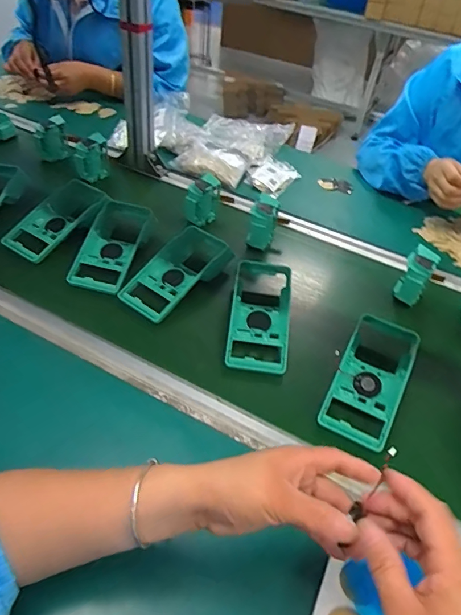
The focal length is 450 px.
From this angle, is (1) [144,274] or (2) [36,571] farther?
(1) [144,274]

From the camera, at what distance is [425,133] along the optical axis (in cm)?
95.4

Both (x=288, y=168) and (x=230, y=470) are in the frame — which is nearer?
(x=230, y=470)

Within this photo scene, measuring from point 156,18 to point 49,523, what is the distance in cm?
118.2

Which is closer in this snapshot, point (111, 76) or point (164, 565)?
point (164, 565)

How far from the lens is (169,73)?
115.1 cm

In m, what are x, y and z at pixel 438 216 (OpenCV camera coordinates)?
(0.440, -0.192, 0.944)

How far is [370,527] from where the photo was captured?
29.6cm

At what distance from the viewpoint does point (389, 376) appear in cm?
59.0

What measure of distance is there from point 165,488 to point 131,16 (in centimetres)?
74.8

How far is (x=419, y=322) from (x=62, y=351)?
20.88 inches

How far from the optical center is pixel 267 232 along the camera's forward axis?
2.505 feet

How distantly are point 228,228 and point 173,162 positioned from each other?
0.211m

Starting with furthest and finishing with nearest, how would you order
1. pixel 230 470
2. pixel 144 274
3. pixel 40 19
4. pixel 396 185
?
pixel 40 19
pixel 396 185
pixel 144 274
pixel 230 470

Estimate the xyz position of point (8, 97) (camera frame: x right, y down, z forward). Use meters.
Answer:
(-0.590, -0.560, 1.189)

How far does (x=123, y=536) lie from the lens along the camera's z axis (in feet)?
1.110

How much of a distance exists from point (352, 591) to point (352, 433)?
0.171 metres

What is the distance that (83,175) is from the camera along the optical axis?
0.886 metres

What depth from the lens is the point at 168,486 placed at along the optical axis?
12.95 inches

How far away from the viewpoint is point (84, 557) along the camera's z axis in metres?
0.348

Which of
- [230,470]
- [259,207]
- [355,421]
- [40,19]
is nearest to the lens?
[230,470]

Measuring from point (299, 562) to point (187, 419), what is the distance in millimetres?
189

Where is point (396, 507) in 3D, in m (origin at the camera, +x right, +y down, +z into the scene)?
(0.117, 0.141, 0.316)
